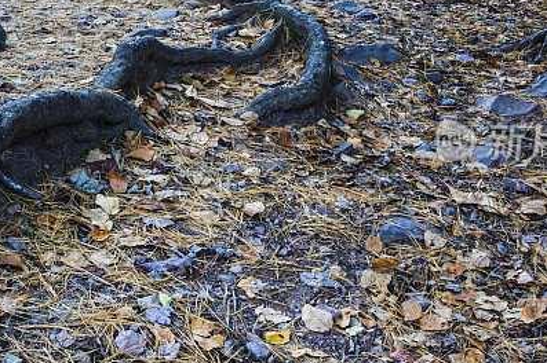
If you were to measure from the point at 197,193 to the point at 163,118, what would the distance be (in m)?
0.63

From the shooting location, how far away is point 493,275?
2417 millimetres

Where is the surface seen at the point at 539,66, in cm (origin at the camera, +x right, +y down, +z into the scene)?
(181, -82, 399)

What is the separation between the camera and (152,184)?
8.25 feet

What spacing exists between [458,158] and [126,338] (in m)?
2.14

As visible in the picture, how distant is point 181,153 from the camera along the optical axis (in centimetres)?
275

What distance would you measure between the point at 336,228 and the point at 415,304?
0.48 m

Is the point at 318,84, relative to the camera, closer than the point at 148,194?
No

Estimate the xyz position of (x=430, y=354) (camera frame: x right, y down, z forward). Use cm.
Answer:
(52, 59, 201)

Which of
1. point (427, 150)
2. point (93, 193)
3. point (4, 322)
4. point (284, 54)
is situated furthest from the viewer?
point (284, 54)

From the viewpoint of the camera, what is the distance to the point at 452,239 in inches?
101

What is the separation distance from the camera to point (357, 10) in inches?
189

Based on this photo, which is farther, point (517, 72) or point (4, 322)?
point (517, 72)

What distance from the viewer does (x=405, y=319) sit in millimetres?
2130

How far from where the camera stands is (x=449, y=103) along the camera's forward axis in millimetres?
3647

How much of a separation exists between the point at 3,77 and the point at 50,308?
182 centimetres

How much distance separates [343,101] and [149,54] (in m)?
1.26

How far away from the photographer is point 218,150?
9.34 ft

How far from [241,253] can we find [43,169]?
0.97 metres

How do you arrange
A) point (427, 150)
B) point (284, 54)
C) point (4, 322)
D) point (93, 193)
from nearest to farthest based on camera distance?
point (4, 322) → point (93, 193) → point (427, 150) → point (284, 54)

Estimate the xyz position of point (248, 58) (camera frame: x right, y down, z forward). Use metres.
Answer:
(-0.19, -0.88, 3.76)

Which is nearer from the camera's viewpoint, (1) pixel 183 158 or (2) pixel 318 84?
(1) pixel 183 158

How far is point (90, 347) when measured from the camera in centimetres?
170
